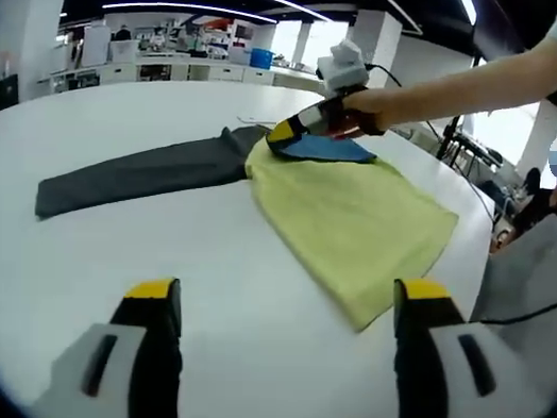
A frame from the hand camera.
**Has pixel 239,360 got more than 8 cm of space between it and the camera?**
Yep

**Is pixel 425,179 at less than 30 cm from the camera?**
Nope

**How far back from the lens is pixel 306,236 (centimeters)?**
Approx. 24.7 cm

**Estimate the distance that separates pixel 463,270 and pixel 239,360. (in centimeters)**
Approx. 33.1 cm

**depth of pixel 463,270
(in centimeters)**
Approx. 24.7 cm

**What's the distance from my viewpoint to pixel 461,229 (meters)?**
Approx. 0.343 m

